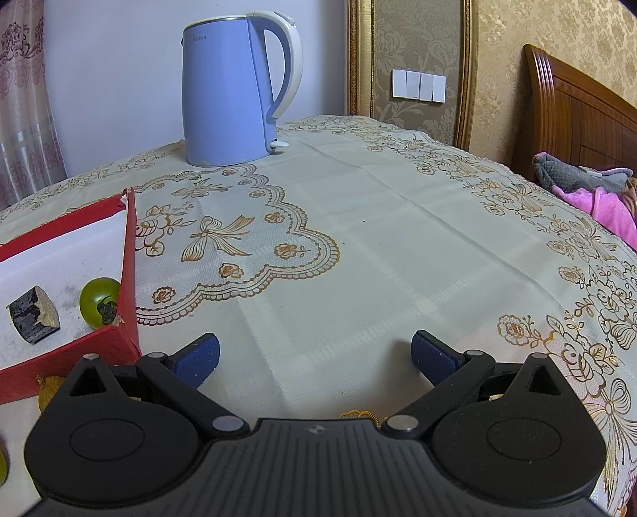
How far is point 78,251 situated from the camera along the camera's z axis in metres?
0.223

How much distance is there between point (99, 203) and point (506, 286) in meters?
0.370

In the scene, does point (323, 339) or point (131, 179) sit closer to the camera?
point (323, 339)

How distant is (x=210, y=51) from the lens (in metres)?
0.309

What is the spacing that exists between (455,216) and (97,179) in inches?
22.04

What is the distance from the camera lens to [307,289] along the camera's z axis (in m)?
0.192

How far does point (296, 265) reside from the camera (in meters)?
0.212

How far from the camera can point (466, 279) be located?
0.647ft

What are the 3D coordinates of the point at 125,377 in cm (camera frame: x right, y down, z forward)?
(-6.0, 3.5, 7.4)

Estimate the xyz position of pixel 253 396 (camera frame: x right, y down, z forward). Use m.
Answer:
(-0.031, 0.063, 0.130)

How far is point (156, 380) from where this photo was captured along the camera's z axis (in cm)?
7.0

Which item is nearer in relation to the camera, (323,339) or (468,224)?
(323,339)

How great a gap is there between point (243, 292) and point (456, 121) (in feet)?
3.017

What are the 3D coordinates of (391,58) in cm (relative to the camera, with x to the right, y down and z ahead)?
(21.6, -60.1, 69.4)

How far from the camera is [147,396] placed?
7.7 centimetres

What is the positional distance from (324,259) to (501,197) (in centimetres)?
26.4

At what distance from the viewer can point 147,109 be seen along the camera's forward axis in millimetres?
850

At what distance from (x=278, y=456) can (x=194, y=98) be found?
0.445 metres

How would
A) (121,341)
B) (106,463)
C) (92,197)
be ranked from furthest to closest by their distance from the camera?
(92,197) → (121,341) → (106,463)

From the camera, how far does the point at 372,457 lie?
0.046m

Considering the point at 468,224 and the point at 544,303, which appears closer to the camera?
the point at 544,303

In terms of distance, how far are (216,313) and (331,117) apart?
656 mm

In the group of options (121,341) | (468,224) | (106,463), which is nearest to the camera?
(106,463)
